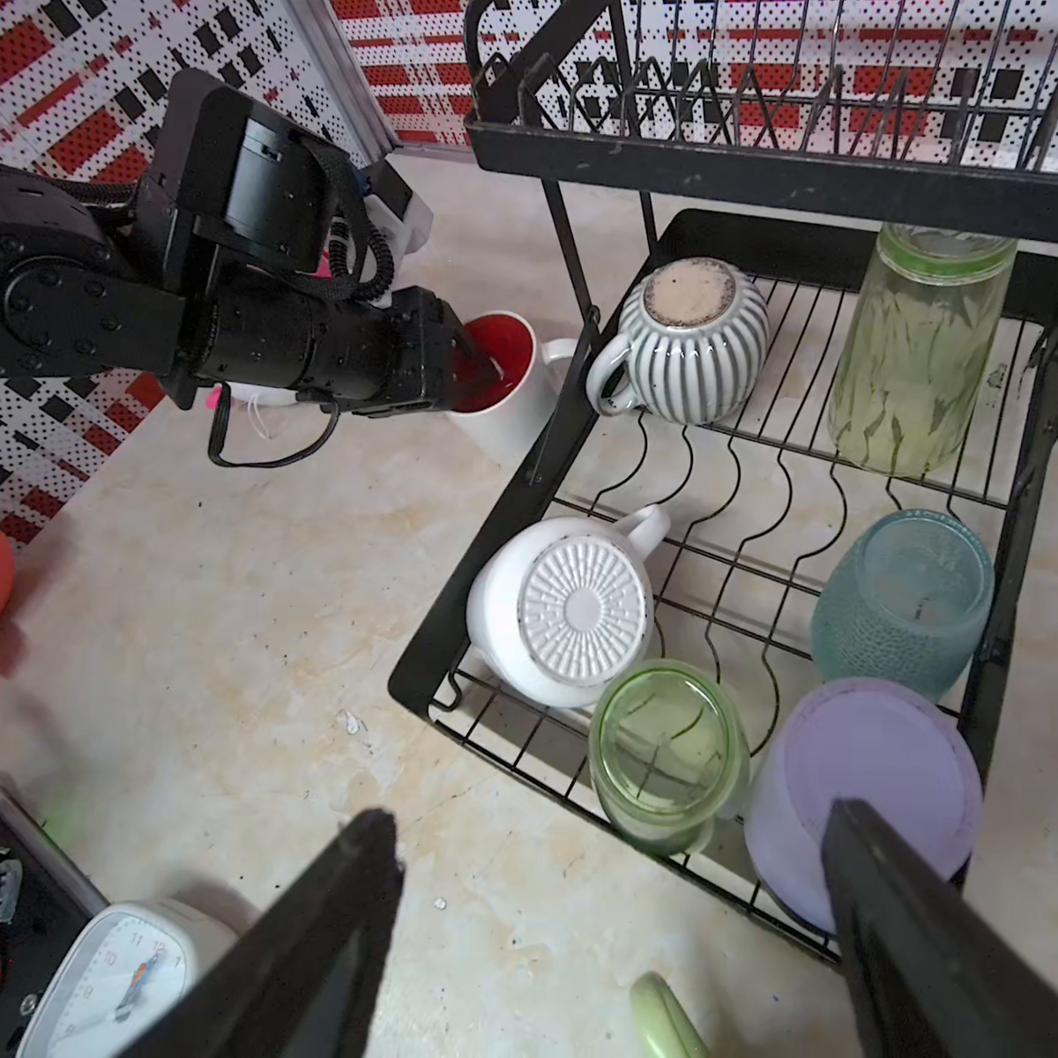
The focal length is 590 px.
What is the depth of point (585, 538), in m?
0.313
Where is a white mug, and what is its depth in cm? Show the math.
Position in the image: (520, 402)
Opposite edges: (481, 448), (526, 320)
Size in the image = √((526 - 481)² + (448 - 320)²) = 136 px
True size ≈ 9.7 cm
Depth = focal length × true size / size in the image = 590 × 9.7 / 136 = 42.1 cm
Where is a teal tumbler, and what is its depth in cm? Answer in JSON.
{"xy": [908, 597], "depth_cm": 24.9}
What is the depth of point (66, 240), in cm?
23.3
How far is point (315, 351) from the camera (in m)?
0.327
